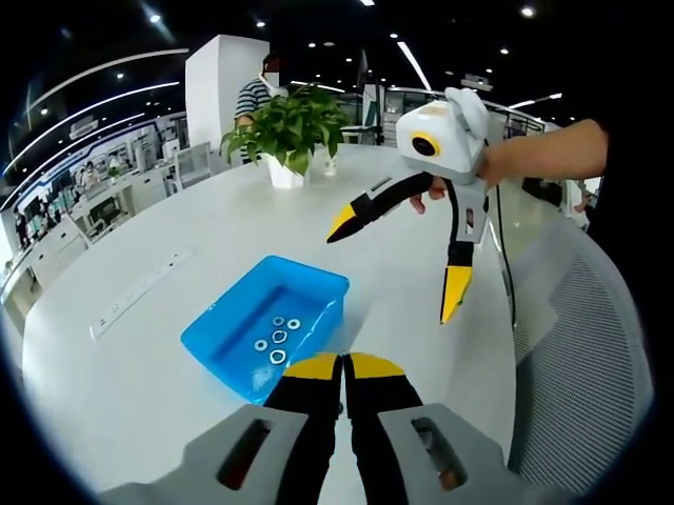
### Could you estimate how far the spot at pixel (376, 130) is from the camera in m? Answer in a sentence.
In camera coordinates, the spot at pixel (376, 130) has a depth of 1.840 meters.

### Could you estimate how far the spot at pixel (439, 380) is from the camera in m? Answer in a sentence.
In camera coordinates, the spot at pixel (439, 380) has a depth of 0.191 meters.

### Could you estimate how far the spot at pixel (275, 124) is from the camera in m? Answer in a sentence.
In camera coordinates, the spot at pixel (275, 124) has a depth of 0.520 meters.

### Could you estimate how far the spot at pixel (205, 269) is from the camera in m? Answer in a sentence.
In camera coordinates, the spot at pixel (205, 269) has a depth of 0.347 meters.

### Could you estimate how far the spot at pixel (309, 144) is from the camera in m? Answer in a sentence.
In camera coordinates, the spot at pixel (309, 144) has a depth of 0.573 meters.

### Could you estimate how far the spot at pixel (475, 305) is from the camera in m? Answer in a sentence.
In camera coordinates, the spot at pixel (475, 305) has a depth of 0.275 meters.

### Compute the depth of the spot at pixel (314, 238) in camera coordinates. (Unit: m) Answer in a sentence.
From the lens, the spot at pixel (314, 238) is about 0.431 meters away.

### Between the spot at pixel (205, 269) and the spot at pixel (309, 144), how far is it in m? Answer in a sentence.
distance from the spot at pixel (309, 144) to the spot at pixel (205, 269) is roughly 0.433 meters

